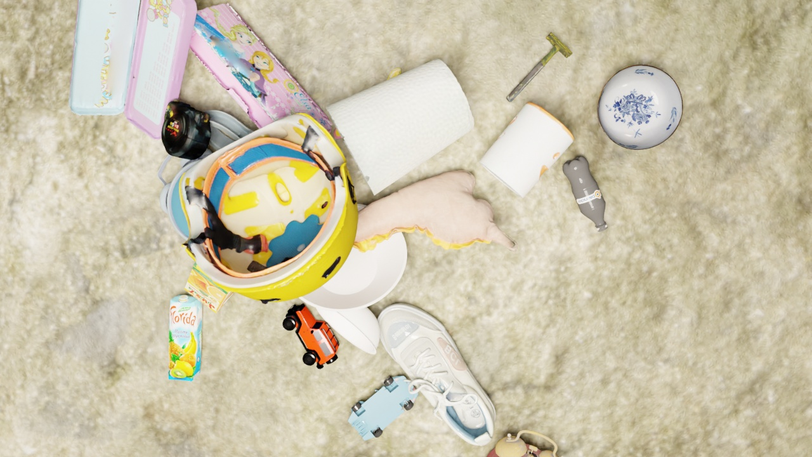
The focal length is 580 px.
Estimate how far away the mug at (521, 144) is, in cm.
79.8
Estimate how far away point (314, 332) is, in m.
0.831
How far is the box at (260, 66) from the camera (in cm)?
79.1
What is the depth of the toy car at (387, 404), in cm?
87.8
